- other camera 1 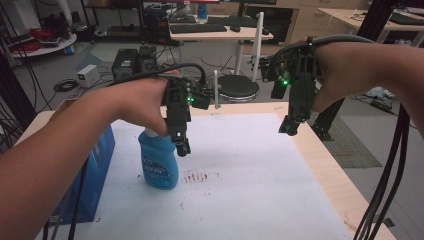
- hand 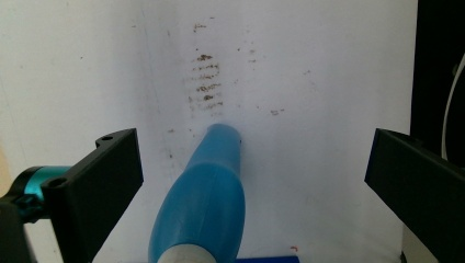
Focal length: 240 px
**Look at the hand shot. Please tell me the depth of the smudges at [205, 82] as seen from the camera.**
26.9 cm

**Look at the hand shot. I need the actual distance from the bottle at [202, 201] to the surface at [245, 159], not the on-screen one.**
16.4 cm

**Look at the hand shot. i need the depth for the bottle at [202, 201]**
13.0 cm

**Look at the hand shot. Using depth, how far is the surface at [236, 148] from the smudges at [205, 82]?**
8.9 cm

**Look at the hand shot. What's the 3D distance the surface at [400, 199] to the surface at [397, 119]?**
24.0 cm

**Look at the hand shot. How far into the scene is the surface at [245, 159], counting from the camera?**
29.0 cm

